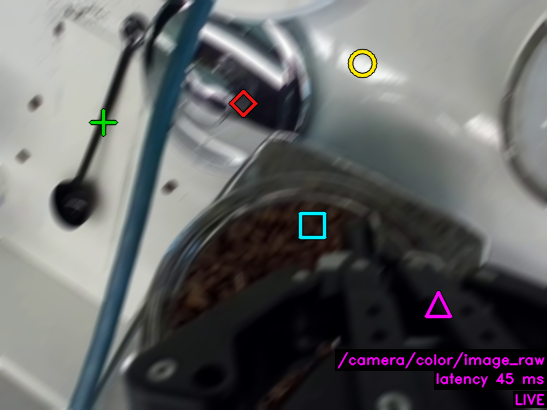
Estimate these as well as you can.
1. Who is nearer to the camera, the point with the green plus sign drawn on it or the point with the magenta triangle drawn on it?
point with the magenta triangle drawn on it
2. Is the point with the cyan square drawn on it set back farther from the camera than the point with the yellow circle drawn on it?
no
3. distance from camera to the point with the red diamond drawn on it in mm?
290
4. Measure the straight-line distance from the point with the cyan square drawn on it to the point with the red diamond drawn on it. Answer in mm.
124
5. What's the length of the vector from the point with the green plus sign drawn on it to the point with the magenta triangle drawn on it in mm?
319
